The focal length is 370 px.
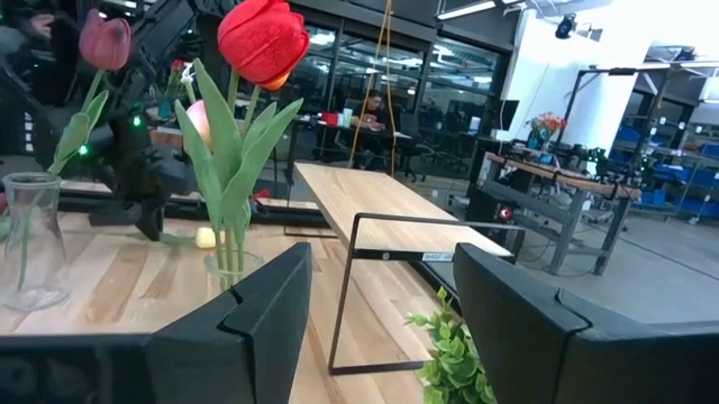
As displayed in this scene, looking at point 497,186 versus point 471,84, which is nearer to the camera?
point 497,186

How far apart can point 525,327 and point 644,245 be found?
5464mm

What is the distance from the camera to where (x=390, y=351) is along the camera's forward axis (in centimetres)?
44.6

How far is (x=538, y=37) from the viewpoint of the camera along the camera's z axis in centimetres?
500.1

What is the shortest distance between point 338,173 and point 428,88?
4719 mm

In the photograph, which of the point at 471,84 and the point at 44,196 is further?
the point at 471,84

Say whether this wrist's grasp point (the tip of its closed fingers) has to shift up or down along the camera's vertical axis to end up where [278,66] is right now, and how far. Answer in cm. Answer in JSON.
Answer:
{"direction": "up", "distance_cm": 9.0}

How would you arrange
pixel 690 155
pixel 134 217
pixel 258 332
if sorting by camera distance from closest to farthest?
1. pixel 258 332
2. pixel 134 217
3. pixel 690 155

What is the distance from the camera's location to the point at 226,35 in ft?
0.620

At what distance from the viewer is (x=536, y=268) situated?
2.979 metres

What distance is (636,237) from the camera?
15.037 ft

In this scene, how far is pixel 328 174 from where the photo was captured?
65.4 centimetres

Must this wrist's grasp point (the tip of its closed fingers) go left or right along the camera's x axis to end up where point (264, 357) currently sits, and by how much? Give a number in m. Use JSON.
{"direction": "left", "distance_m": 0.028}

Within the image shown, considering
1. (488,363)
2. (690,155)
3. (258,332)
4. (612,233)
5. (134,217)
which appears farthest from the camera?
(690,155)

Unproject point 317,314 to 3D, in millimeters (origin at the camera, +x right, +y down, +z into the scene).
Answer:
(-54, 157, 491)

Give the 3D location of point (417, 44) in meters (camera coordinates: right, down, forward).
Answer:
(0.799, -2.054, 4.849)

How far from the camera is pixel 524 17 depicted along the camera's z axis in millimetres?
4983

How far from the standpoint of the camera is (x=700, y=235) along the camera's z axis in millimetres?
5208

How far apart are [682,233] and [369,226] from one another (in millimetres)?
6652

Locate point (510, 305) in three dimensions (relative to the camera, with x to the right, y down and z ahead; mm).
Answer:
(32, 22, 75)

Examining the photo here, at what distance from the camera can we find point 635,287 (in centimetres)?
301.1

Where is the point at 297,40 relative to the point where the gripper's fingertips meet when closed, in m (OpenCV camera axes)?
(-0.042, -0.102, 0.084)

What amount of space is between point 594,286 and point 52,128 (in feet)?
11.214

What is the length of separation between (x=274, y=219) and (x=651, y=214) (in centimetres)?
663.9

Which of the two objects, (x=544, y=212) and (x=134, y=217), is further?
(x=544, y=212)

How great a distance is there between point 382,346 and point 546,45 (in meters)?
5.731

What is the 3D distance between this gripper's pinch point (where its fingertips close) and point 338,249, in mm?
605
